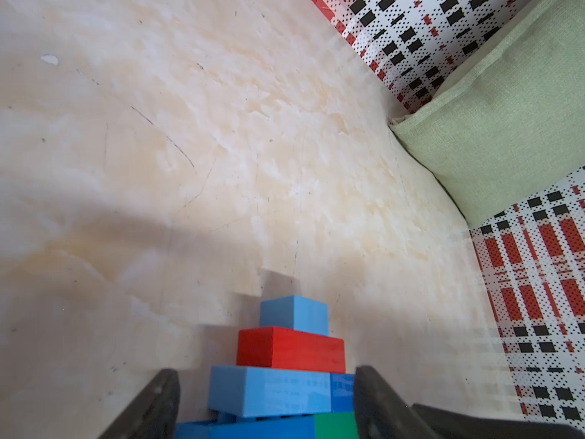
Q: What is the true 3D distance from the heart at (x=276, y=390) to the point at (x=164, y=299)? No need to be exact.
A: 71mm
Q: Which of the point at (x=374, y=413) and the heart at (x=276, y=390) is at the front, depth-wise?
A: the point at (x=374, y=413)
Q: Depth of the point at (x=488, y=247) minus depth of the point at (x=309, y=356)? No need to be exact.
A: 572mm
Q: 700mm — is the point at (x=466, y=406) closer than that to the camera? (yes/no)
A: yes
